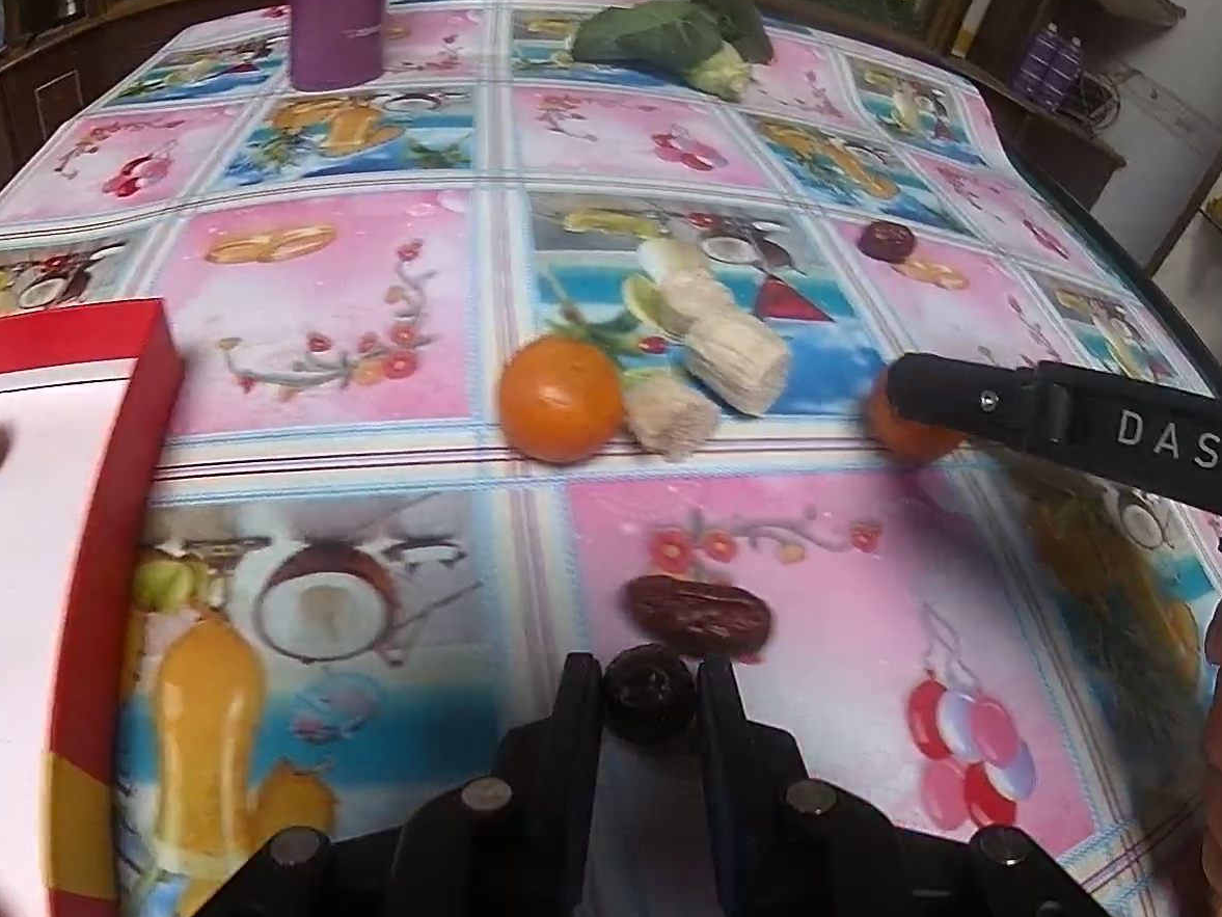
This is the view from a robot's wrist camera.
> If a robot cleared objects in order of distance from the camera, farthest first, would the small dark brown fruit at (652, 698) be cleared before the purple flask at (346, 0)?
No.
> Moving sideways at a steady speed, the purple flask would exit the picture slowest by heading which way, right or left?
Right.
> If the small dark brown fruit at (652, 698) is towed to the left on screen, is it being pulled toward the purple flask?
Yes.
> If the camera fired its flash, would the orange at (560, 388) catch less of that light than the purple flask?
No.
